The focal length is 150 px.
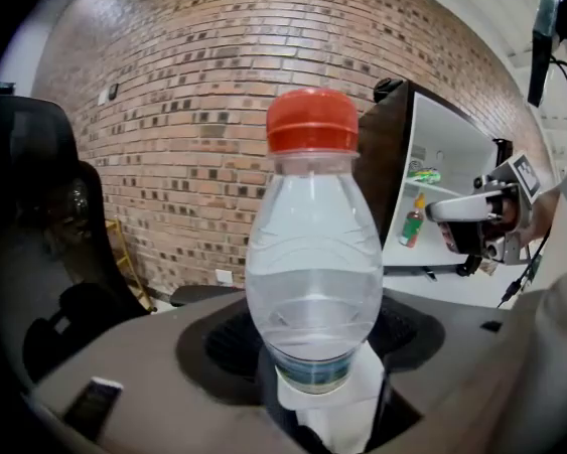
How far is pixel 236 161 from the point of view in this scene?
1.921 ft

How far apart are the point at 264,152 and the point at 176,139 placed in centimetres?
41.7

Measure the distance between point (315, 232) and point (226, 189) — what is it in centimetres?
66.1

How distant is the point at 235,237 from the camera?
72.3cm

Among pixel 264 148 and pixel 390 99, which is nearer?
pixel 390 99

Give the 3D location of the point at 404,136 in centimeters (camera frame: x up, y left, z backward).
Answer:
(18.1, -23.6, -21.1)

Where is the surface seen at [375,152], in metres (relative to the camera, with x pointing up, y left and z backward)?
(0.208, -0.250, -0.342)

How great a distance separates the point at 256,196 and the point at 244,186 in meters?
0.07

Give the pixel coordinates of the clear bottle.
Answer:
[313, 262]

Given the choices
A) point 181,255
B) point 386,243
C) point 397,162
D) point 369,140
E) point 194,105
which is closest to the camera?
point 397,162

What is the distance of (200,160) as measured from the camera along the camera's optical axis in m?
0.59

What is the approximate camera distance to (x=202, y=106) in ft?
1.64

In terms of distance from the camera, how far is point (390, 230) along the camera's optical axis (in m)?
0.29

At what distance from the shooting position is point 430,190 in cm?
41.5

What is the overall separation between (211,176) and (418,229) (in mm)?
801

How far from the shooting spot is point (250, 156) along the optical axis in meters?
0.57

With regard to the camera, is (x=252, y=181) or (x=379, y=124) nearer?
(x=379, y=124)

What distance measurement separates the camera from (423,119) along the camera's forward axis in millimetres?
235
